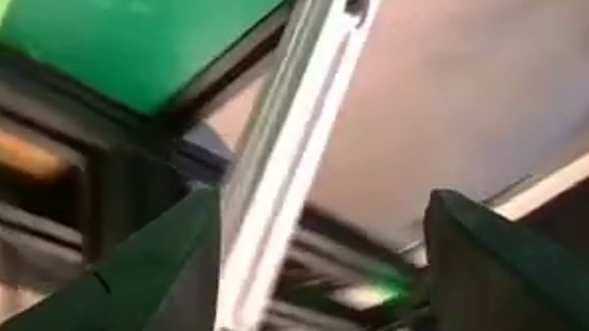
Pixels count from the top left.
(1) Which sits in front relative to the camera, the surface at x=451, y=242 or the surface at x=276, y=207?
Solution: surface at x=451, y=242
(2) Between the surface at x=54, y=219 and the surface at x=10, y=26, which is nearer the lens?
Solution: surface at x=10, y=26
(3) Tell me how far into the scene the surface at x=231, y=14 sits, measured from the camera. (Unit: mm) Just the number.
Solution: 227
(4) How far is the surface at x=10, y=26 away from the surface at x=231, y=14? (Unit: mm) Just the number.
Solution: 77
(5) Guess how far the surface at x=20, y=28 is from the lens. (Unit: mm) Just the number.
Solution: 213
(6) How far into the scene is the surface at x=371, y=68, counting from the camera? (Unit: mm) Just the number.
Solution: 276
